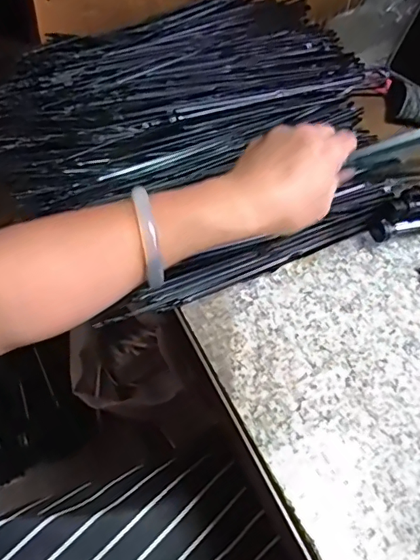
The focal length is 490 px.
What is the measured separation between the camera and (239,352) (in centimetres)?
38.7

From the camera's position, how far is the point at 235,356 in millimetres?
385

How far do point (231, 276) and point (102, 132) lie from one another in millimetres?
176

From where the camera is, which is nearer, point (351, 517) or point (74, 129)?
point (351, 517)

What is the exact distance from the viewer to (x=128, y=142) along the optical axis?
44.6 centimetres

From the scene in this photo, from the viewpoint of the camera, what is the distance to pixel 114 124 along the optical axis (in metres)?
0.443

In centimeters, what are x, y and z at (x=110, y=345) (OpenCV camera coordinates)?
(-16.4, 10.8, 82.2)

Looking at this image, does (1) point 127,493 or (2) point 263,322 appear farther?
(1) point 127,493

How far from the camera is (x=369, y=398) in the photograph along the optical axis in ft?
1.240

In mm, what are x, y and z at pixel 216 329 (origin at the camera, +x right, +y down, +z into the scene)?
(5, 39, 396)

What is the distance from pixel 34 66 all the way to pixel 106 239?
28.9cm

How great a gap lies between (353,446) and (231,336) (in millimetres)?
116

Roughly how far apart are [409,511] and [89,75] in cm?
43.8

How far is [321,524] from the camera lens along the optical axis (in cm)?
32.7

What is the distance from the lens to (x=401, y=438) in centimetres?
36.3

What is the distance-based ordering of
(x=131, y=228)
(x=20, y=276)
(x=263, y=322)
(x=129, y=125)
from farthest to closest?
(x=129, y=125) → (x=263, y=322) → (x=131, y=228) → (x=20, y=276)

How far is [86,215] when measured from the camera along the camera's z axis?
1.023 feet

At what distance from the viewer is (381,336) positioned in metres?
0.408

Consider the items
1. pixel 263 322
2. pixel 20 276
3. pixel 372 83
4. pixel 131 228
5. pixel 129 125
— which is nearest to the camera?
pixel 20 276

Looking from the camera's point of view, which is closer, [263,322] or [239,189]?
[239,189]

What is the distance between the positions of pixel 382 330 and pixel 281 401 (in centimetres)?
10.8

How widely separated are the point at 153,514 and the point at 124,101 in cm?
36.7

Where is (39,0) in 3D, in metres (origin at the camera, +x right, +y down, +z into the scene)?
(-0.177, -0.290, 0.488)
